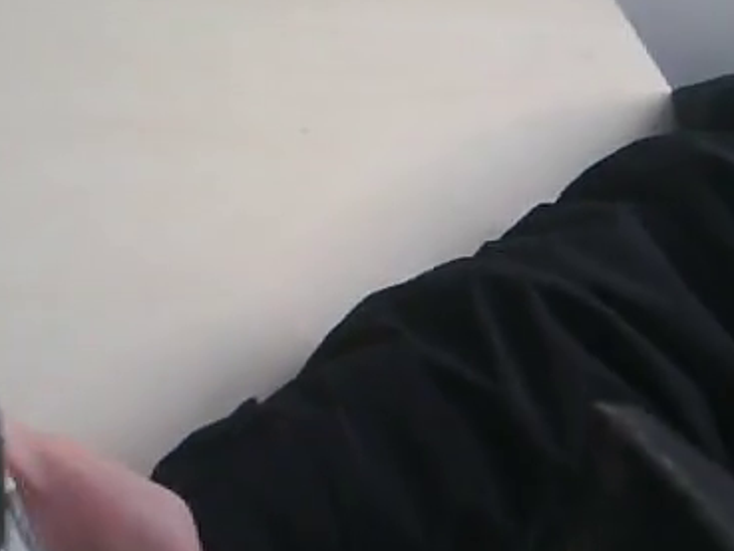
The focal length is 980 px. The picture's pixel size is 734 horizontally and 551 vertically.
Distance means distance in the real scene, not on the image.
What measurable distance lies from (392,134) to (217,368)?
209 millimetres

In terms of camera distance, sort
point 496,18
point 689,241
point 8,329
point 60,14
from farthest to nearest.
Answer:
point 496,18 → point 60,14 → point 689,241 → point 8,329

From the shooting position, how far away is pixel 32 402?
1.314 ft

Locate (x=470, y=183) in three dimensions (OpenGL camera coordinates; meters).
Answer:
(0.063, 0.056, -0.603)

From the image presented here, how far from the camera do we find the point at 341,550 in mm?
348

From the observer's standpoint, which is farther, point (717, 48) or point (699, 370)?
point (717, 48)

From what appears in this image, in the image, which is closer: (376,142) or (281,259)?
(281,259)

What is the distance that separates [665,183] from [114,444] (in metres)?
0.288

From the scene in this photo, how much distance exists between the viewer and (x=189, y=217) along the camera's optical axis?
1.596ft

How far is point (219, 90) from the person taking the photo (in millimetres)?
541

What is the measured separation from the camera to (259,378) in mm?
460

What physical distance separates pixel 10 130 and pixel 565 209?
0.275 metres

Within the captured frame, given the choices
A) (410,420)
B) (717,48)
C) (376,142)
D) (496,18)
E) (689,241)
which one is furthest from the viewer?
(717,48)

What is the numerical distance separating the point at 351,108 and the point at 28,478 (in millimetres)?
346

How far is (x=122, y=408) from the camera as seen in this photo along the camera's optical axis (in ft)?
1.374

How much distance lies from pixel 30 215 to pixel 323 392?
0.169 metres

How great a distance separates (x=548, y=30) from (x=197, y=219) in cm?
36.6

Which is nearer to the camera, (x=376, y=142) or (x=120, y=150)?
(x=120, y=150)

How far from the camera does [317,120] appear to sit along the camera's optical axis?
1.860 ft

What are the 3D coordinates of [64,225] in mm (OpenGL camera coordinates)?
(-141, 23, -449)

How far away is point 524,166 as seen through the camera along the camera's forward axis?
63.8cm

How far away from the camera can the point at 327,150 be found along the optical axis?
55.8 cm

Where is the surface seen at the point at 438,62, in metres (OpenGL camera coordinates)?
(0.048, 0.142, -0.651)
